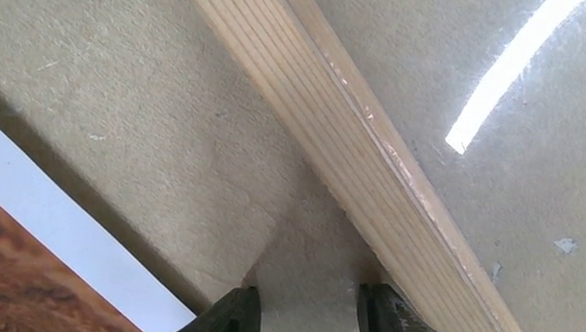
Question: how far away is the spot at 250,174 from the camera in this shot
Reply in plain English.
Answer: The camera sees the spot at 250,174 at a depth of 14 cm.

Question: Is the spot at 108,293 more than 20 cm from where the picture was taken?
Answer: no

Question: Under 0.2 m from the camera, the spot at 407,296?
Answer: yes

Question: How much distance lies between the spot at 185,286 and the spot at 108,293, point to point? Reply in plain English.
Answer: The distance from the spot at 185,286 to the spot at 108,293 is 2 cm.

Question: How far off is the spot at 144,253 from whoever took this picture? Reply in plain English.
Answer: The spot at 144,253 lies at roughly 15 cm from the camera.

